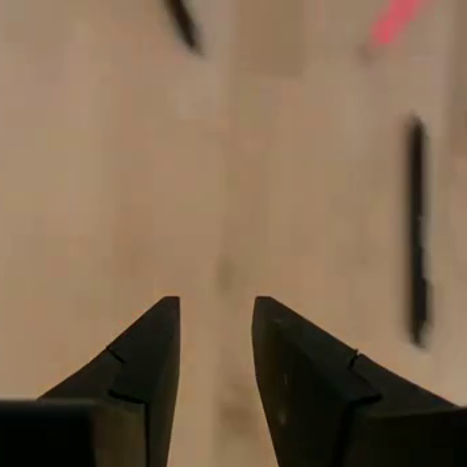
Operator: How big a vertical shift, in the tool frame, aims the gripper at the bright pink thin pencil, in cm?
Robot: Estimate: 9.1 cm up.
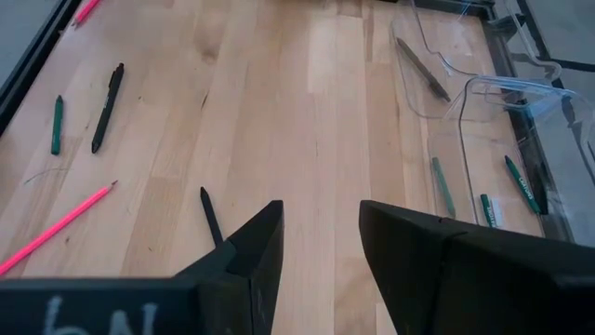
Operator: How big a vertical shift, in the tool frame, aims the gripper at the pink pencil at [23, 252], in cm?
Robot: Estimate: 14.0 cm down.
